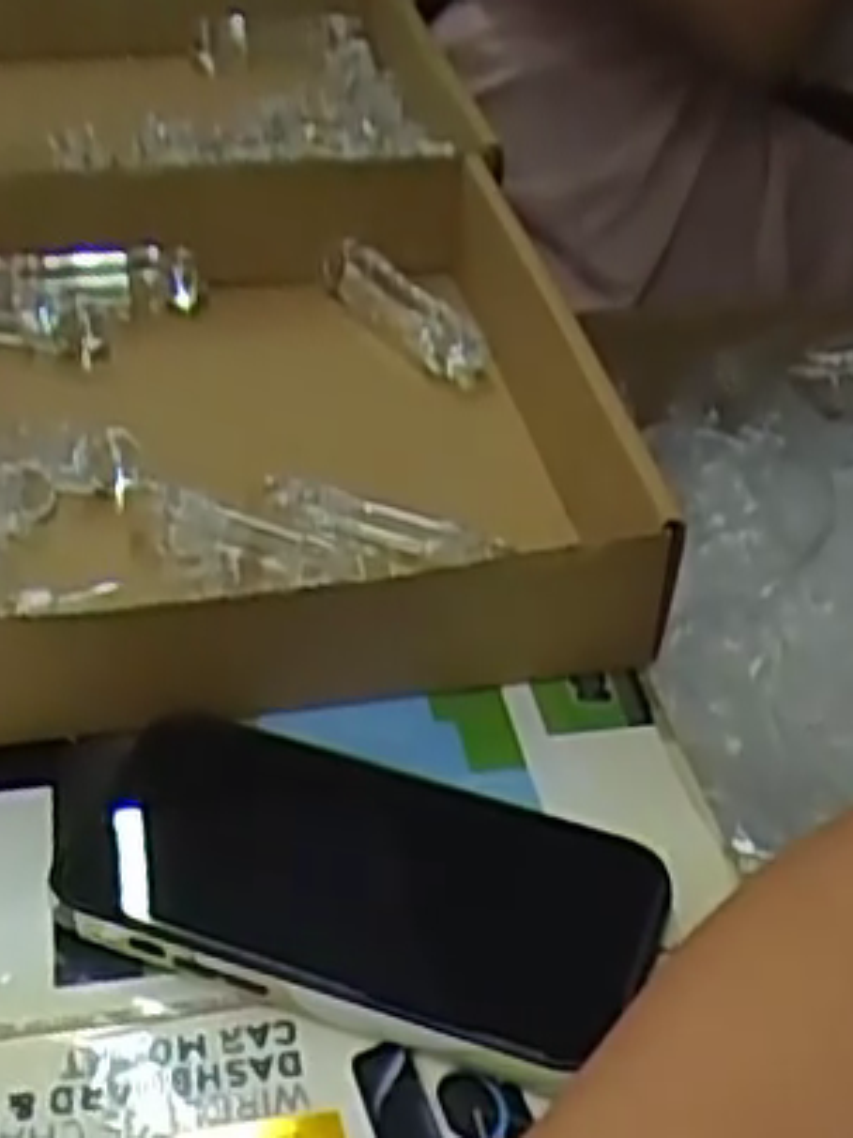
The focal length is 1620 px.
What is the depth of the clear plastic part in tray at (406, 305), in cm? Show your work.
Edge pixels: (329, 250), (486, 374)
Physical size ≈ 8.1 cm
Size in pixels = √((486 − 329)² + (374 − 250)²) = 200 px
Depth = focal length × physical size / size in pixels = 1620 × 8.1 / 200 = 65.6 cm
